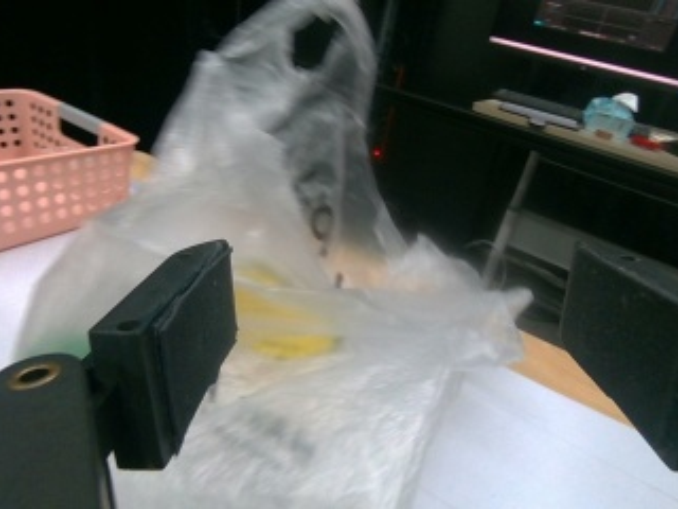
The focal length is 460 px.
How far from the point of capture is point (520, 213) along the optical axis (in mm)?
1581

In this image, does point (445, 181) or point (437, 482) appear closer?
point (437, 482)

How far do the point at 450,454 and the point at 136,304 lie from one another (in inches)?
11.00

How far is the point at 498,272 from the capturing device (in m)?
1.654

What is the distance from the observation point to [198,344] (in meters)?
0.084

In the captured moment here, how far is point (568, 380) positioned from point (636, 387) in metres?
0.382

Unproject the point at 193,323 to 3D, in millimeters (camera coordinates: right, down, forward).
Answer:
(-25, 12, 82)

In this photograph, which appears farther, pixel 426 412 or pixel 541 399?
pixel 541 399

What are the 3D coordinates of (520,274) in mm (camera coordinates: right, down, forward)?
(705, 78, 1757)

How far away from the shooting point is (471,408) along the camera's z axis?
0.339 m

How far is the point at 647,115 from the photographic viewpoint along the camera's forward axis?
1310mm

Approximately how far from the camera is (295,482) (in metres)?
0.253

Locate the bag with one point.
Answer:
(318,319)

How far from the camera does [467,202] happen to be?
5.733ft

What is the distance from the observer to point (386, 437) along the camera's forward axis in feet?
0.923

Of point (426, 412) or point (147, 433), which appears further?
point (426, 412)

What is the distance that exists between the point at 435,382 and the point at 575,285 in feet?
0.778

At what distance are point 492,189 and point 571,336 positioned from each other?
161.2 centimetres
